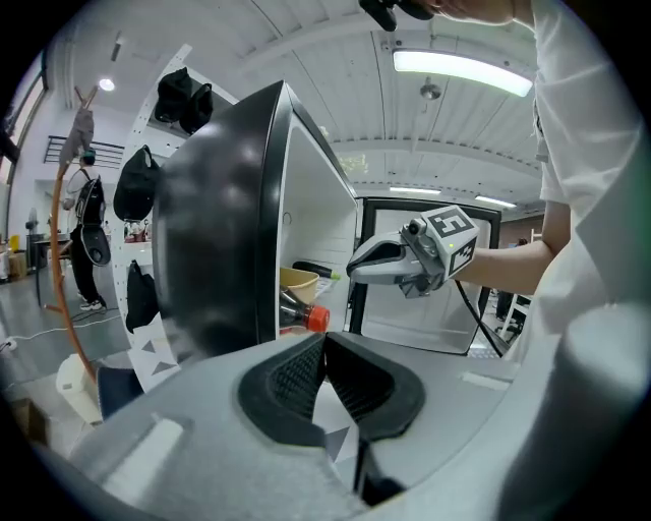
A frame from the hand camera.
Give me the range from the camera to pixel (x=441, y=146). Report lengths in centimetres. Roughly is fine.
=> About 189 cm from the camera.
What's the camera depth reading for pixel (x=435, y=258)? Report lengths in centimetres. Roughly is fine.
=> It's roughly 19 cm from the lens.
Which of pixel (x=319, y=261) and the bottle located at (x=305, y=317) is at the greater distance from the camera?
=> Pixel (x=319, y=261) is further.
Range to pixel (x=261, y=261)? Report lengths in centimetres. Roughly is fine.
=> That's 11 cm.
Give the depth of pixel (x=397, y=179) relative to the camera. Report lengths in centimetres. Roughly is fine.
=> Roughly 350 cm.
